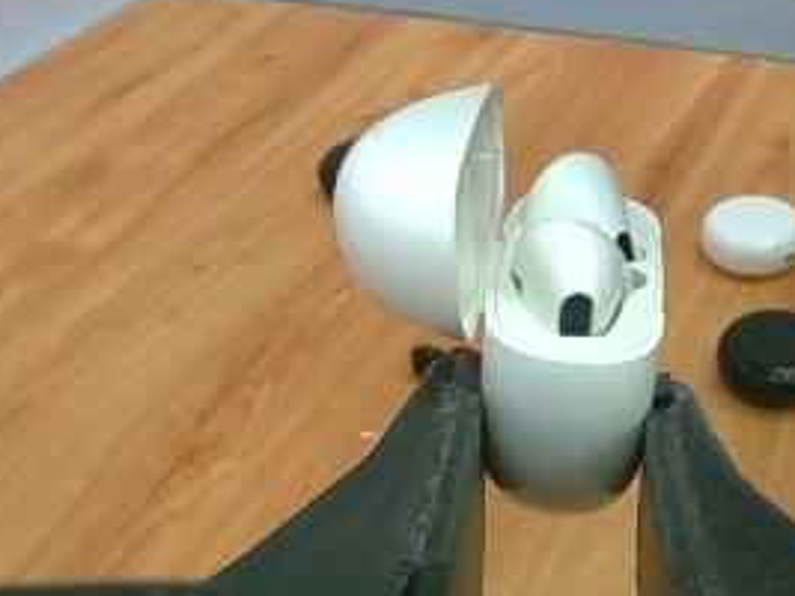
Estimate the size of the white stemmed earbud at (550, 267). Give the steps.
Actual size ≈ 1.3 cm
Edges: (513, 248), (620, 302)
Size in the image = sqrt((620 - 513)^2 + (302 - 248)^2) = 120 px
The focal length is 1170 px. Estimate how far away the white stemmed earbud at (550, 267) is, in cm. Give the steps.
Distance = focal length * actual size / size in the image = 1170 * 1.3 / 120 = 12.7 cm
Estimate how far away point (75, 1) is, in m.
0.850
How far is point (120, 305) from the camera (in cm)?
54.3
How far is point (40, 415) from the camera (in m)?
0.481
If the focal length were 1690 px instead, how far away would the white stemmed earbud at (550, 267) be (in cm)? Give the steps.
Distance = focal length * actual size / size in the image = 1690 * 1.3 / 120 = 18.3 cm
